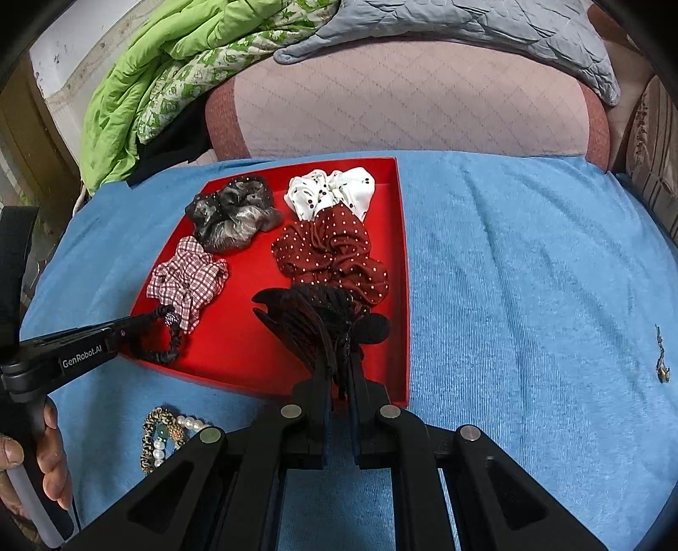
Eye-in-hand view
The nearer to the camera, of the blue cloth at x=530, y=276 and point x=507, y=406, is point x=507, y=406.
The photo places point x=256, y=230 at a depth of 9 inches.
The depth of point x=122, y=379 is 7 inches.
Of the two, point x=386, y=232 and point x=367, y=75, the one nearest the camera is point x=386, y=232.
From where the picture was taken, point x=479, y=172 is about 11 inches away.
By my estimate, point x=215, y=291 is 8 inches from the camera.
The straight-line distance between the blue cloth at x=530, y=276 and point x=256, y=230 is 10 inches.
